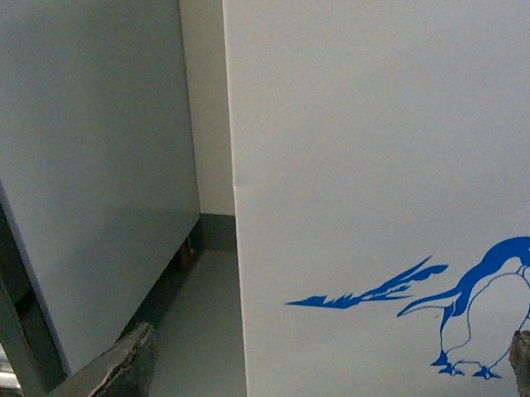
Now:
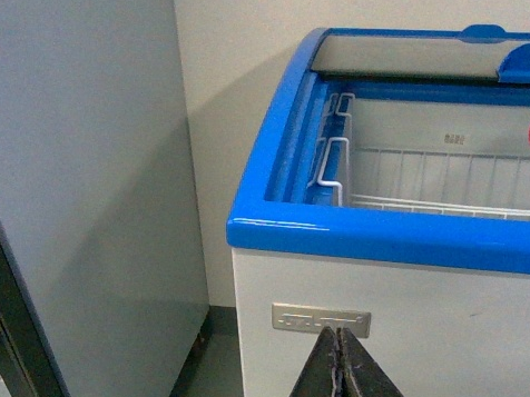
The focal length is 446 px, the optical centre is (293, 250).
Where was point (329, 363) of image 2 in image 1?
on the gripper
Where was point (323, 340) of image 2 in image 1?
on the gripper
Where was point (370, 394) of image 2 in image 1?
on the gripper
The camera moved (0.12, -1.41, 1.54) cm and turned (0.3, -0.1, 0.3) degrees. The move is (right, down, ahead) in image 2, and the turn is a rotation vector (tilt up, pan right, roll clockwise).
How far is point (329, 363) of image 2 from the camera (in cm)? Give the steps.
In image 1: it moves with the camera, so can't triangulate
Estimated depth ≈ 8.4 cm
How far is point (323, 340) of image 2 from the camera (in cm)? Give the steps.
In image 1: it moves with the camera, so can't triangulate
Estimated depth ≈ 9.2 cm
